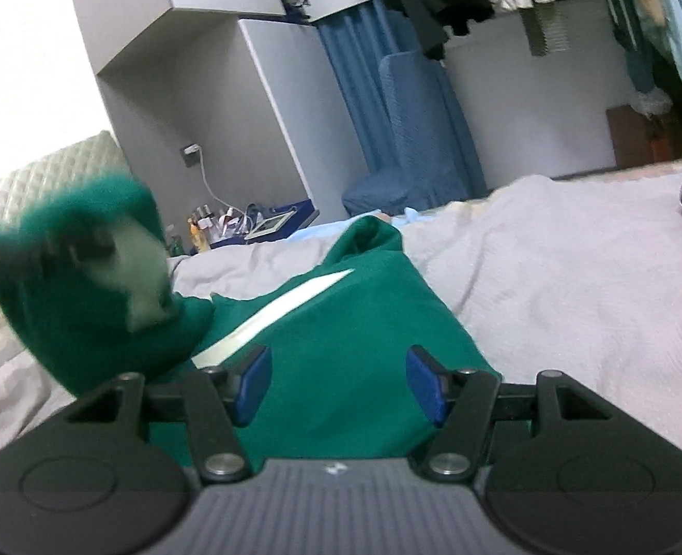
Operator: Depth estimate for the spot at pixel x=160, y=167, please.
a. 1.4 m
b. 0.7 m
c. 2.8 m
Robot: a. 1.4 m
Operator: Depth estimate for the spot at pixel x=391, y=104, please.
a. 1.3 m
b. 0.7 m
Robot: a. 1.3 m
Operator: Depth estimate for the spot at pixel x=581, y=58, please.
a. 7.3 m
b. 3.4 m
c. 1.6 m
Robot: c. 1.6 m
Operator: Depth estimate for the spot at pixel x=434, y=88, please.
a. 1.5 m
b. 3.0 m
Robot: a. 1.5 m
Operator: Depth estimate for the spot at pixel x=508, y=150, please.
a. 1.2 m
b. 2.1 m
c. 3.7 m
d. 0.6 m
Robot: b. 2.1 m
